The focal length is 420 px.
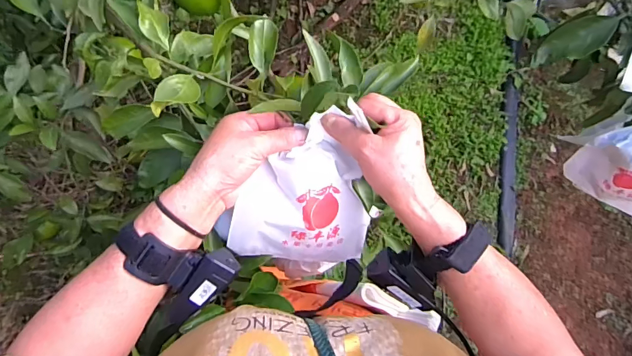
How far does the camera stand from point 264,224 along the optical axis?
410 mm

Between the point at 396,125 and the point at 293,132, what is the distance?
0.093m

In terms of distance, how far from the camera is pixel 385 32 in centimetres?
152.4

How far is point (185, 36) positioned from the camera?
41.0cm

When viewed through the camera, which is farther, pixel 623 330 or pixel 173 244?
pixel 623 330

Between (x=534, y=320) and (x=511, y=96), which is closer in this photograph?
(x=534, y=320)

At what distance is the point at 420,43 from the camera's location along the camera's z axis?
60.5 centimetres

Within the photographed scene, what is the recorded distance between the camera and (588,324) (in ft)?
4.510

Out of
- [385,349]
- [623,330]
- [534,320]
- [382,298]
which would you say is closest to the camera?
[385,349]

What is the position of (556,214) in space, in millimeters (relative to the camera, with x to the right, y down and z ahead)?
(834, 126, 1459)

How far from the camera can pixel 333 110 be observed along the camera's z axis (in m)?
0.384

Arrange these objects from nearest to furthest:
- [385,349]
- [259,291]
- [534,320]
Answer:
1. [385,349]
2. [534,320]
3. [259,291]

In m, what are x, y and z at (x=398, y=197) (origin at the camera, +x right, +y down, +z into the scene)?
(0.071, 0.016, 0.362)

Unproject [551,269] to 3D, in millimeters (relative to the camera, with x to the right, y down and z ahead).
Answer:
(791, 306, 1410)

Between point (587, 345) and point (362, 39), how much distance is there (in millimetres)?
1272

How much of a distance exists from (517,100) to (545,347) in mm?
1340

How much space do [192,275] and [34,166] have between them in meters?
0.447

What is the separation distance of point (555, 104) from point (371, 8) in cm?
76.7

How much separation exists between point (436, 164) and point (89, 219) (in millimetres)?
1121

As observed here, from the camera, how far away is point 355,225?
44.2cm

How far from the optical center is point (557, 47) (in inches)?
22.22

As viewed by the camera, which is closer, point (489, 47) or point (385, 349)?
point (385, 349)

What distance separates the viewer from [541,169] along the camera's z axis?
4.907 ft
